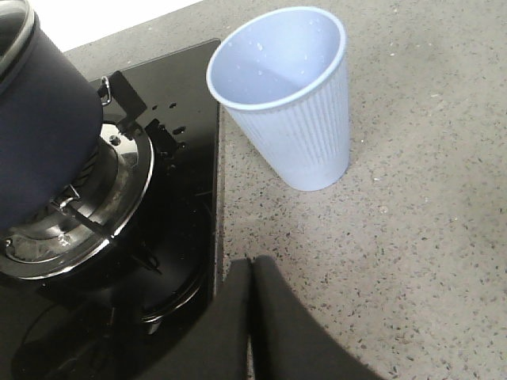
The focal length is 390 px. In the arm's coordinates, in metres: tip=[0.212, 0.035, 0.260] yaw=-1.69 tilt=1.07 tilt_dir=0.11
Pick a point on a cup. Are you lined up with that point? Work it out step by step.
Cup: pixel (277, 73)
Spot straight below the gripper: (352, 374)
Error right in the picture ~ -0.004 m
Error up in the picture ~ 0.183 m
Picture right, in the arm's axes = (cos(yaw), sin(yaw)) = (cos(-1.69), sin(-1.69)) = (-0.119, -0.993)
Picture up, in the arm's axes = (-sin(yaw), cos(yaw)) = (0.993, -0.119)
Move = error right * picture right + error up * picture up = -0.004 * (-0.119, -0.993) + 0.183 * (0.993, -0.119) = (0.182, -0.018) m
New position = tip + move = (0.212, 0.035) + (0.182, -0.018) = (0.394, 0.017) m
Distance to move = sqrt(0.182**2 + (-0.018)**2) = 0.183 m
Lined up (within 0.02 m)? 0.183 >= 0.02, so no
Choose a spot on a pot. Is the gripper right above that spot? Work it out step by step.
Pot: pixel (50, 106)
Spot straight below the gripper: (352, 374)
Error right in the picture ~ -0.144 m
Error up in the picture ~ 0.155 m
Picture right, in the arm's axes = (cos(yaw), sin(yaw)) = (cos(-1.69), sin(-1.69)) = (-0.119, -0.993)
Picture up, in the arm's axes = (-sin(yaw), cos(yaw)) = (0.993, -0.119)
Move = error right * picture right + error up * picture up = -0.144 * (-0.119, -0.993) + 0.155 * (0.993, -0.119) = (0.171, 0.125) m
New position = tip + move = (0.212, 0.035) + (0.171, 0.125) = (0.383, 0.160) m
Distance to move = sqrt(0.171**2 + 0.125**2) = 0.212 m
Lined up (within 0.02 m)? 0.212 >= 0.02, so no
